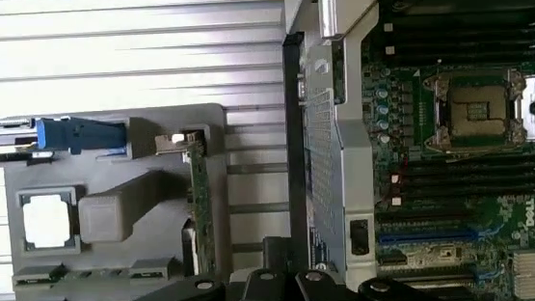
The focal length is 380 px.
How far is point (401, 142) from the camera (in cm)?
35.8
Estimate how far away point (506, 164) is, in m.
0.356
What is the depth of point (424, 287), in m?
0.365
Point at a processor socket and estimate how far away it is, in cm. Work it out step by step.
Position in the image: (477, 105)
Edge pixels: (434, 113), (519, 110)
Apparent span = sqrt((519 - 434)^2 + (113 - 110)^2) = 85 px
Actual span: about 8.1 cm
Depth = focal length * actual span / apparent span = 380 * 8.1 / 85 = 36.2 cm
